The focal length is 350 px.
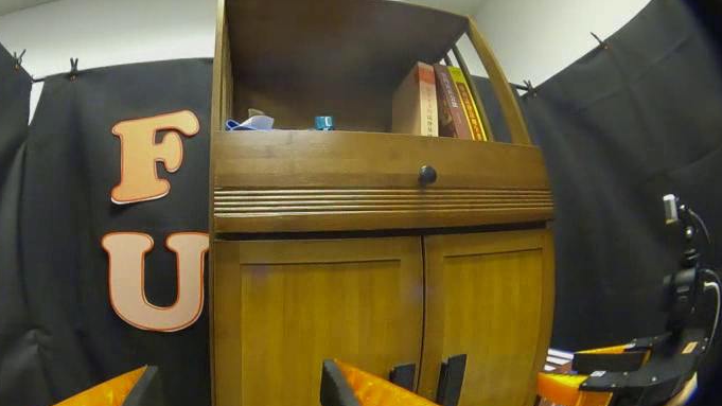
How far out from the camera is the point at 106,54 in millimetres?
935

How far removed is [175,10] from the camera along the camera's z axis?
1.605 m

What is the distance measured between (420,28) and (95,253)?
44.50 inches

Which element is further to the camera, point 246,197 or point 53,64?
point 53,64

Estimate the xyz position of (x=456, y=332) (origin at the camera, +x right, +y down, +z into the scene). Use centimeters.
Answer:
(15.5, 20.6, 45.9)

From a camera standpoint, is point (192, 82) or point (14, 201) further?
point (192, 82)

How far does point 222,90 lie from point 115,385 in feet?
1.716

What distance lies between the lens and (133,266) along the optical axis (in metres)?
0.752

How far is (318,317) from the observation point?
1.315 feet

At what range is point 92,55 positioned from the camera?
0.909m

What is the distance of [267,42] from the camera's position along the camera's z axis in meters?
0.761

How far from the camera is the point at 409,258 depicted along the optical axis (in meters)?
0.460

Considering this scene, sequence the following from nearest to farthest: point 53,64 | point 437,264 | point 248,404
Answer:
point 248,404 < point 437,264 < point 53,64

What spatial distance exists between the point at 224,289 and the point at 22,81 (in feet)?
3.596

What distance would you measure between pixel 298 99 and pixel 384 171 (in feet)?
1.748

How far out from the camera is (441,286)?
466mm

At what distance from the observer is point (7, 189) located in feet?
1.736

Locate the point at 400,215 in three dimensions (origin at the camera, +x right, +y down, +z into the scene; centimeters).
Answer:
(5.3, 1.9, 45.3)

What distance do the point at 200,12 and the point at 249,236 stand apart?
6.698 ft

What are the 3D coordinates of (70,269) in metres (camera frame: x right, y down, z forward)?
(-0.799, 0.221, 0.677)

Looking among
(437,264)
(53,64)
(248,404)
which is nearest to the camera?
(248,404)

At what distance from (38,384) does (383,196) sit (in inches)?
39.11
